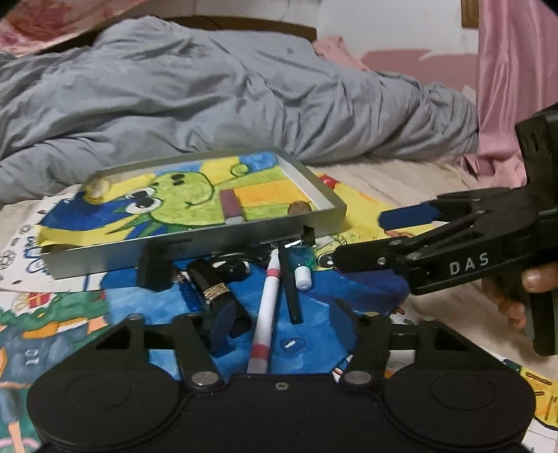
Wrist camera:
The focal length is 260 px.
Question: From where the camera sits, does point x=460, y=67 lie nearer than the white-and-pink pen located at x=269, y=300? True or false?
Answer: False.

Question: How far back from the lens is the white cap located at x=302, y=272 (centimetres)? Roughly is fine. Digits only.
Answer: 23

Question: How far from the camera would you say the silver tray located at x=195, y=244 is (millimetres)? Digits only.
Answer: 244

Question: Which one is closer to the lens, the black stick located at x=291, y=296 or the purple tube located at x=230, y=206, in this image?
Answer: black stick

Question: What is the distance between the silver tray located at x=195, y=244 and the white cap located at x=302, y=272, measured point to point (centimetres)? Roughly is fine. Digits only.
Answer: 11

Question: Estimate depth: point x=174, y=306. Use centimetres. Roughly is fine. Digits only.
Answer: 20

